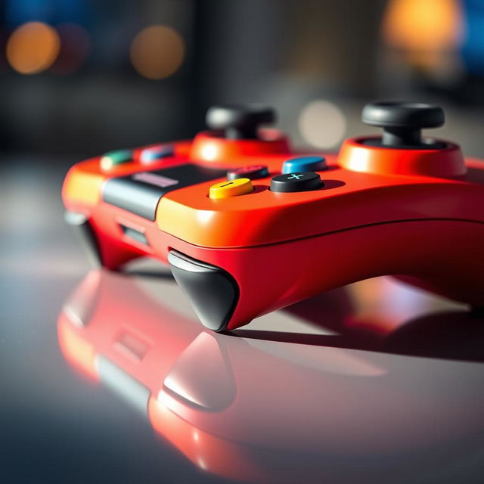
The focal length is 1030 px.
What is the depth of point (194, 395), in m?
0.215
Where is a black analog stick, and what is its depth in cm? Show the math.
Pixel: (403, 122)
Endpoints: (361, 118), (442, 124)
Size in the image = sqrt((442 - 361)^2 + (124 - 118)^2) = 81 px
Real size: about 2.0 cm
Distance = focal length * real size / size in the image = 1030 * 2.0 / 81 = 25.4 cm
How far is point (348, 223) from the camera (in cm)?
23.3
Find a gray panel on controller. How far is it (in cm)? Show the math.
Pixel: (154, 186)
Endpoints: (103, 200), (224, 169)
Size in the image = sqrt((224 - 103)^2 + (200 - 169)^2) = 125 px
Real size: about 3.2 cm
Distance = focal length * real size / size in the image = 1030 * 3.2 / 125 = 26.4 cm
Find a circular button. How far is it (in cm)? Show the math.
Pixel: (296, 182)
Endpoints: (271, 184), (321, 181)
Size in the image = sqrt((321 - 271)^2 + (184 - 181)^2) = 50 px
Real size: about 1.1 cm
Distance = focal length * real size / size in the image = 1030 * 1.1 / 50 = 22.7 cm
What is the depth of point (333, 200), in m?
0.230
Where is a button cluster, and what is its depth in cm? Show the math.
Pixel: (280, 183)
Endpoints: (210, 187), (327, 166)
Size in the image = sqrt((327 - 210)^2 + (187 - 166)^2) = 119 px
Real size: about 2.7 cm
Distance = focal length * real size / size in the image = 1030 * 2.7 / 119 = 23.4 cm
